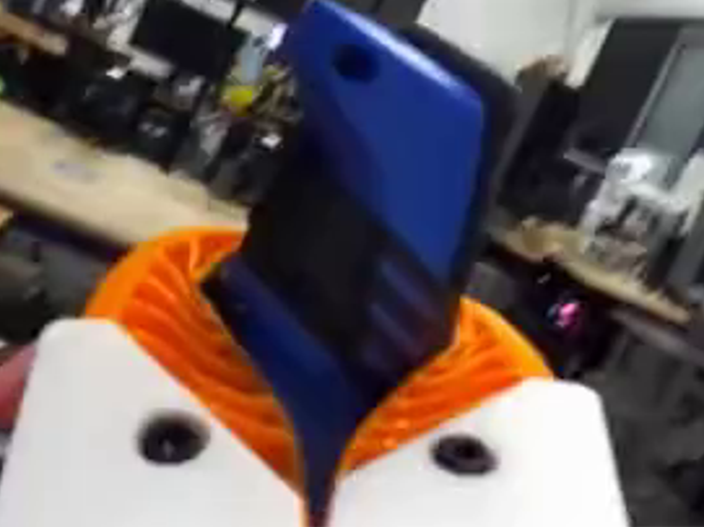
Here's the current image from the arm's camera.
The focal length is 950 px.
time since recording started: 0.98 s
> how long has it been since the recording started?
0.98 s
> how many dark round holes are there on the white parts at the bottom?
there are two, one on each white part.
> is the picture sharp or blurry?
pretty blurry overall
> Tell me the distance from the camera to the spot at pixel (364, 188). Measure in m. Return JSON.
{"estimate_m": 0.17}
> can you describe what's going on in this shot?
a gripper with orange ribbed fingers and white mounts is holding a blue and black object up in the air. behind it is a cluttered room with light wooden desks, a dark monitor and lots of equipment.
